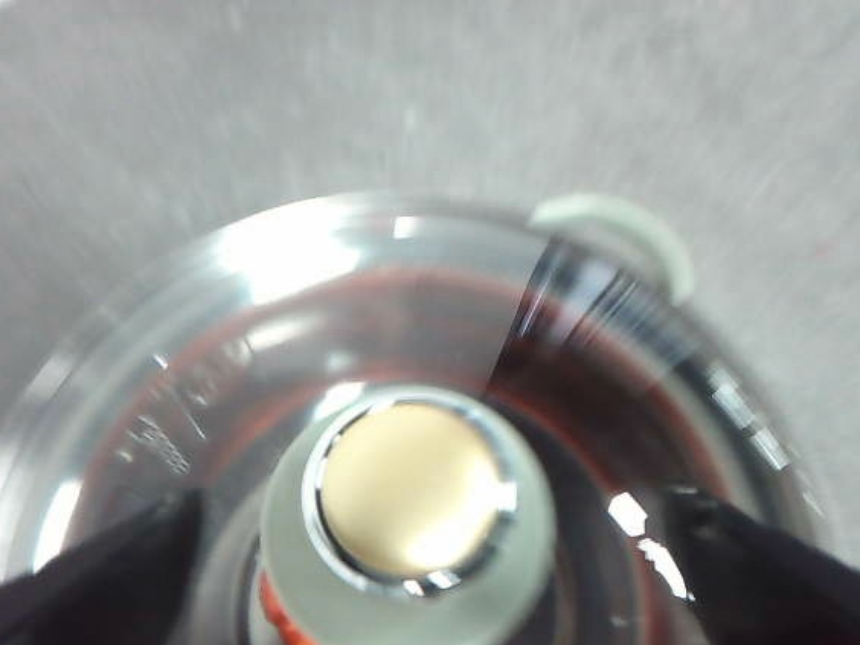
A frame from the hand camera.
Question for the scene: gripper goes 11 centimetres ahead in its facing direction — is the lid @ (319, 305) still beyond it?
[a] No [b] Yes
b
Looking at the gripper, is the lid @ (319, 305) off to its left or its right?
[a] left [b] right
a
